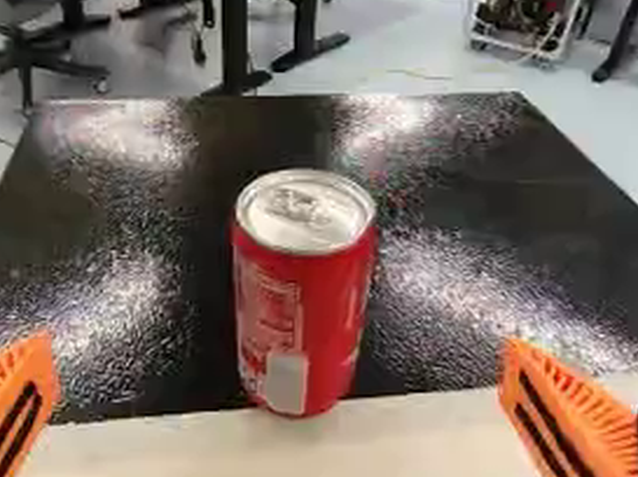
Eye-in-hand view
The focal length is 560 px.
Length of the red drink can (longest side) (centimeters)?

11.3 cm

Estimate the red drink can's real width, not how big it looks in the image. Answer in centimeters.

5.4 cm

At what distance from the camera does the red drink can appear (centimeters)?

21.6 cm

